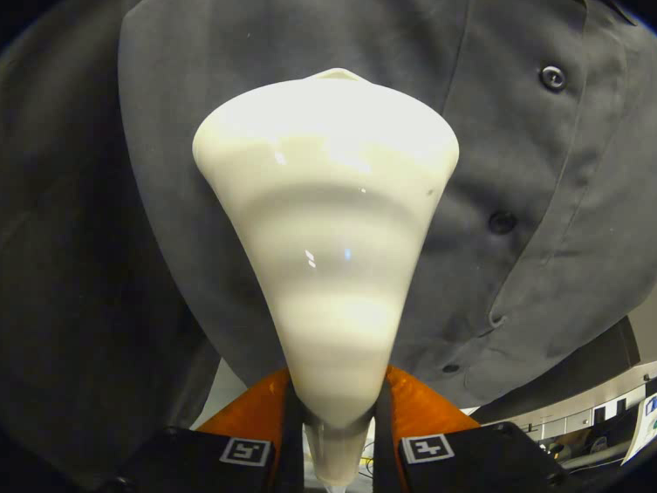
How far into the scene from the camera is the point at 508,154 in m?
0.129

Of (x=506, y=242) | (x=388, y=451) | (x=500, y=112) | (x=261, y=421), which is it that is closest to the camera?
(x=388, y=451)

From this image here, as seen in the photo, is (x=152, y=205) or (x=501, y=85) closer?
(x=501, y=85)

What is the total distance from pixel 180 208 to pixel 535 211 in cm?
24.4

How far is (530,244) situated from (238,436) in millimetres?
211

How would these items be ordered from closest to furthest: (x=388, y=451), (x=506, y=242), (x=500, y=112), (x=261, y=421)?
(x=388, y=451) → (x=261, y=421) → (x=500, y=112) → (x=506, y=242)

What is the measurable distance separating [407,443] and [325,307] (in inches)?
2.57

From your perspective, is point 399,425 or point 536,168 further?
point 536,168

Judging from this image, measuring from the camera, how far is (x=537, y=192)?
0.136 m

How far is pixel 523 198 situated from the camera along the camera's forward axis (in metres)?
0.140

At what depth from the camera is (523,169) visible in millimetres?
131

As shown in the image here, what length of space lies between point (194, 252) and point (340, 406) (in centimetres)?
16.5

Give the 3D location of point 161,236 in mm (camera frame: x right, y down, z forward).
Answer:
(-133, -10, 196)

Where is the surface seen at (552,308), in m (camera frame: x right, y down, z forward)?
(0.216, 0.069, 0.199)

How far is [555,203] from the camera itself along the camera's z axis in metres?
0.139

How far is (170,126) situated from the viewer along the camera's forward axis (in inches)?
5.76

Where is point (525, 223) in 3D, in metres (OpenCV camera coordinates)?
(0.130, -0.017, 0.151)

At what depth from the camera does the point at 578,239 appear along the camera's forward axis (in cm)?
15.4

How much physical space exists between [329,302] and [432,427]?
0.070 meters

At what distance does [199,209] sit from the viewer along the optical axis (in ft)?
0.593

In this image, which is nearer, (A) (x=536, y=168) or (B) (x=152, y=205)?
(A) (x=536, y=168)

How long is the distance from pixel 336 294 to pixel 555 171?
15.8 cm

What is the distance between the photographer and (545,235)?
0.506 feet
